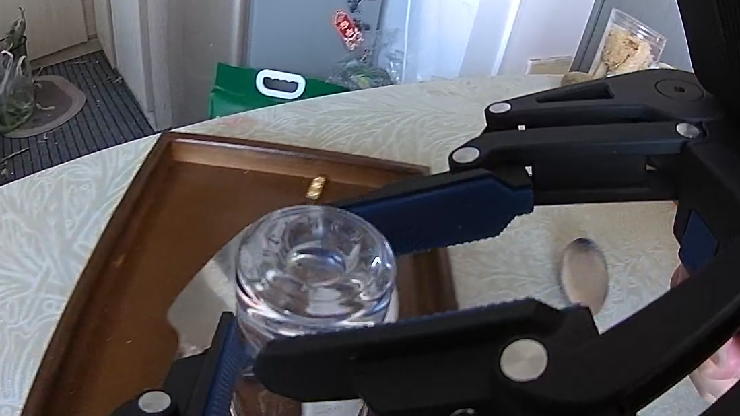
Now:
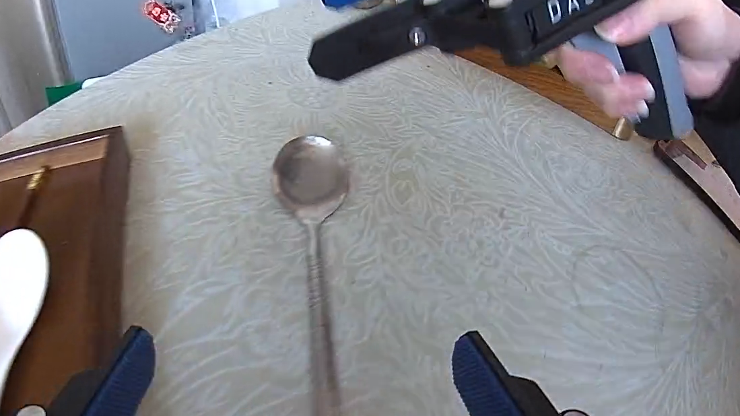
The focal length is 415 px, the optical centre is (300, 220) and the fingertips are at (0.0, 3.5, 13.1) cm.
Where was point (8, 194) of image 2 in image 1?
[270, 190]
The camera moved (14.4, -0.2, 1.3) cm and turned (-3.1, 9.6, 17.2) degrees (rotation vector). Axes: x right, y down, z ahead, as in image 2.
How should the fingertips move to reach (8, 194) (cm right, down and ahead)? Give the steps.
Same point in image 1: (270, 190)
Lens distortion: too large to triangulate
Estimated depth ≈ 23.2 cm
Right of the camera ≈ -20.0 cm
Down from the camera ≈ -1.7 cm
Offset = (right, down, depth) − fingertips = (-20.0, -1.7, 23.2) − (0.0, 3.5, 13.1) = (-20.0, -5.2, 10.1) cm
Would closing now pinch that exact spot? no
